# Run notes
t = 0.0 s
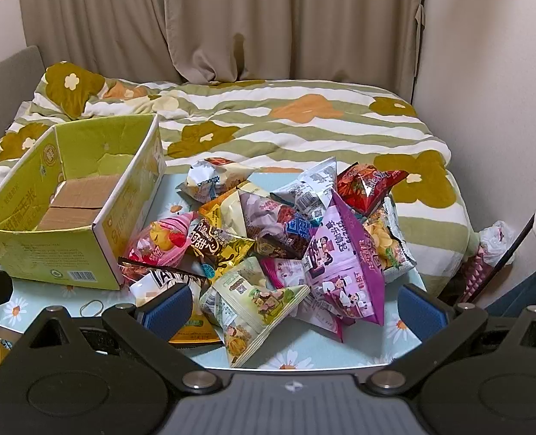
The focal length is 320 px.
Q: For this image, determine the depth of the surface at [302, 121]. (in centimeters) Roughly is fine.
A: 113cm
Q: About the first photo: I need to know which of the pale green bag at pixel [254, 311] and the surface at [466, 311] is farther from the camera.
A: The pale green bag at pixel [254, 311]
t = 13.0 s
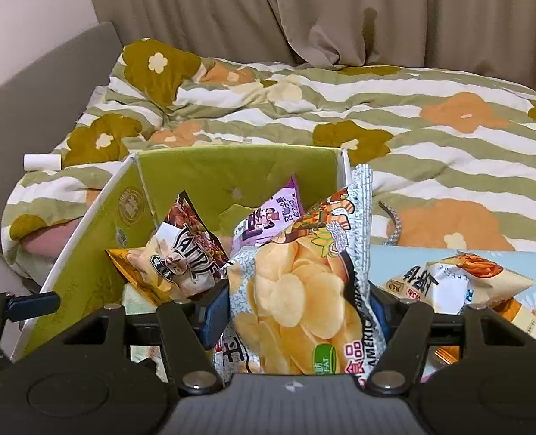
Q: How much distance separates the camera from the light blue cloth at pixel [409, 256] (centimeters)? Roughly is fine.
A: 35cm
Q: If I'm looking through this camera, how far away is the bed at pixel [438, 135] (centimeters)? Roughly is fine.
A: 75cm
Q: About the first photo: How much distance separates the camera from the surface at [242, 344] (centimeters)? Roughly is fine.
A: 32cm
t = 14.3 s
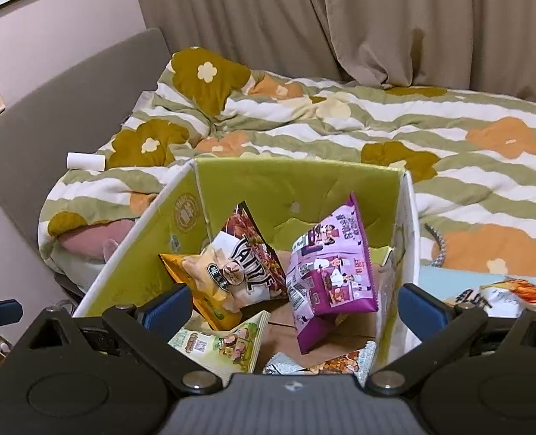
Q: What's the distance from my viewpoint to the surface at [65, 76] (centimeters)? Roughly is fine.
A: 96cm
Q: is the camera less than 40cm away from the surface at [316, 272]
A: Yes
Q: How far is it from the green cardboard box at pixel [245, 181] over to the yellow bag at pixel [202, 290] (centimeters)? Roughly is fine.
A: 14cm
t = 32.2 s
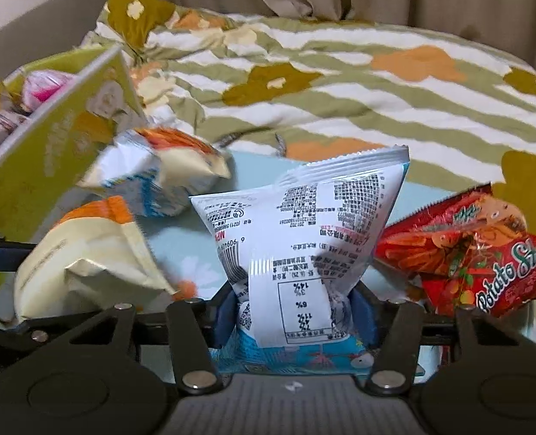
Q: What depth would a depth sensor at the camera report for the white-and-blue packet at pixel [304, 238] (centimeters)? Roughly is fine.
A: 11cm
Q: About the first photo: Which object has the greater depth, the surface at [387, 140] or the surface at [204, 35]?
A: The surface at [204, 35]
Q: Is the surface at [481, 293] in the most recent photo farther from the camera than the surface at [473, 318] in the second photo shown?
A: Yes
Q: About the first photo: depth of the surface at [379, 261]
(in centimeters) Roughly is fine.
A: 33cm
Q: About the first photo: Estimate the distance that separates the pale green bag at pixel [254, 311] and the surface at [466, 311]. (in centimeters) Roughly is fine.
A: 26cm
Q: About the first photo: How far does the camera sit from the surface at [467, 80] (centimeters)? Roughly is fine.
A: 96cm
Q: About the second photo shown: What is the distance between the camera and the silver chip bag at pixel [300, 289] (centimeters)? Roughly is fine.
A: 11cm
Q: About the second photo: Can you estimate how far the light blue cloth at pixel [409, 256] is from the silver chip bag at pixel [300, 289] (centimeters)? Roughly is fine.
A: 28cm
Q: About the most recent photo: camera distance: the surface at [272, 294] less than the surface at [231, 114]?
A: Yes
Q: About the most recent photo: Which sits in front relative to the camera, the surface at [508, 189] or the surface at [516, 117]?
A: The surface at [508, 189]
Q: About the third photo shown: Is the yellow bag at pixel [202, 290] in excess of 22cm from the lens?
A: Yes
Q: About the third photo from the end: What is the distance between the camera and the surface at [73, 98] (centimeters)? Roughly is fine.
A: 110cm
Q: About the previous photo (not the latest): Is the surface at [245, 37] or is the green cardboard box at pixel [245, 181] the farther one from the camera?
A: The surface at [245, 37]
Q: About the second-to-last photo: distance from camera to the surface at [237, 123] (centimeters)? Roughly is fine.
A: 108cm
